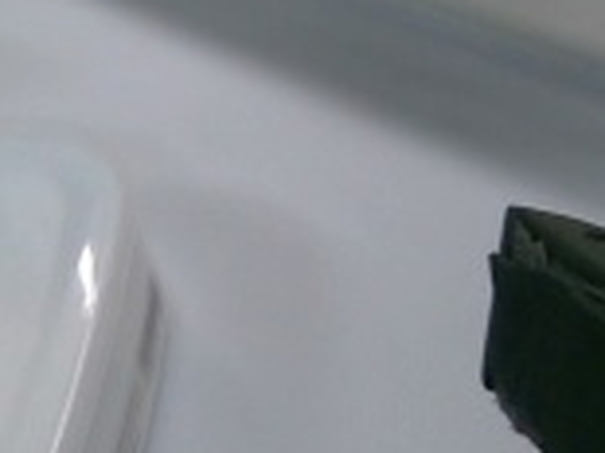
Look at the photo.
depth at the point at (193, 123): 293mm
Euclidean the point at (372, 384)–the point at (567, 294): 151mm
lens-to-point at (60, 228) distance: 196mm
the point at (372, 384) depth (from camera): 238mm
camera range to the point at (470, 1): 287mm
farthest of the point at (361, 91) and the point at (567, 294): The point at (361, 91)
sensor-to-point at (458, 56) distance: 294mm
